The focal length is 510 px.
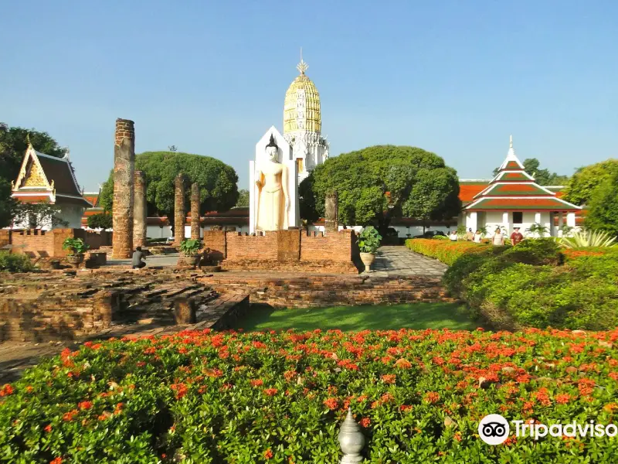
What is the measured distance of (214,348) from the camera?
4.38 metres

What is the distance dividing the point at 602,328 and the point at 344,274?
8237 millimetres

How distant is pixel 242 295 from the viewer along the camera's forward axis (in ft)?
33.2

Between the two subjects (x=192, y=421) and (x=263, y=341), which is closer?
(x=192, y=421)

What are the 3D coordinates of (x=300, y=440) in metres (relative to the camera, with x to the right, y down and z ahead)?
(-0.05, 1.17, 2.85)

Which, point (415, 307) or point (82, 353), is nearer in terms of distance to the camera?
point (82, 353)

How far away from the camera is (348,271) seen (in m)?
14.7

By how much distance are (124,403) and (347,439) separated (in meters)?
1.47

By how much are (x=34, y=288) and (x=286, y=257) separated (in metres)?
7.04

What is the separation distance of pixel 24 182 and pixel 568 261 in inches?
1408

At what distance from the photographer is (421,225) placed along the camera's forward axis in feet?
154

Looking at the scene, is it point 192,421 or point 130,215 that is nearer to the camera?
point 192,421

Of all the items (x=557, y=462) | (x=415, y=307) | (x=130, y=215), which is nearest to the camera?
(x=557, y=462)

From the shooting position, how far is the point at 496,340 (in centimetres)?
479

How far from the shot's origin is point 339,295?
34.5 feet

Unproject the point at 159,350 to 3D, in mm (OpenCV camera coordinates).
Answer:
(-1275, 1012, 4305)

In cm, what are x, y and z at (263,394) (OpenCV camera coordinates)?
(-29, 104, 323)

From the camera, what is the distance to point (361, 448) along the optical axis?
8.97ft

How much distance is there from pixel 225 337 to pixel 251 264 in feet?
33.4

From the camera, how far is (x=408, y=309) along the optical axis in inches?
385

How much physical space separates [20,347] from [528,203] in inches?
1371

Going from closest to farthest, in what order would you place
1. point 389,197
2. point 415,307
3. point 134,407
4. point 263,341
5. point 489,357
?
point 134,407, point 489,357, point 263,341, point 415,307, point 389,197

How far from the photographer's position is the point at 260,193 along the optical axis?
713 inches
